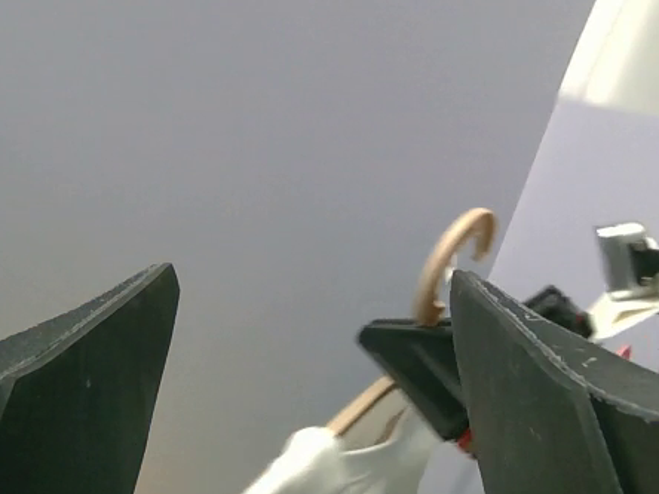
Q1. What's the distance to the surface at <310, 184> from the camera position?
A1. 83.2 centimetres.

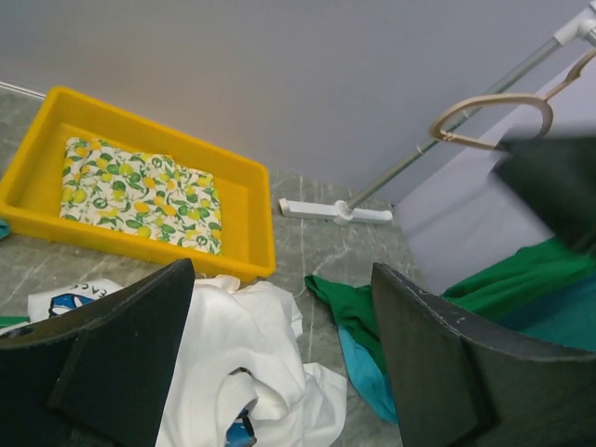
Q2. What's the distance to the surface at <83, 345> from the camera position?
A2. 7.4 centimetres.

